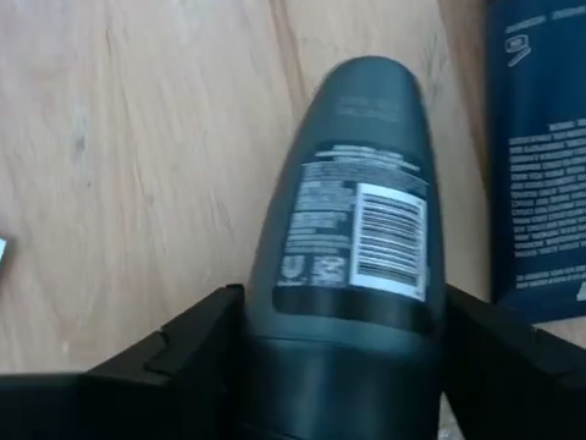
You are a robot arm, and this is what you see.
Depth-wise, how much farther is pixel (16, 76) than the barcode label located at (390, 240)? Roughly is fine. Tell me briefly. Something like 0.03 meters.
What distance separates the dark blue tube located at (567, 146) from the camera? Roughly is fine. Answer in a sentence. I'd estimate 0.10 meters.
Looking at this photo, what's the depth of pixel (165, 300)? Roughly is fine. Answer in a sentence. It's 0.11 meters away.
Guess how far pixel (366, 50) is from the lens. Roughly is fine. Tell me briefly. 0.11 meters or so.
How far off is pixel (98, 326) from whoever took this picture? Roughly is fine. Answer in a sentence. That's 0.11 meters.
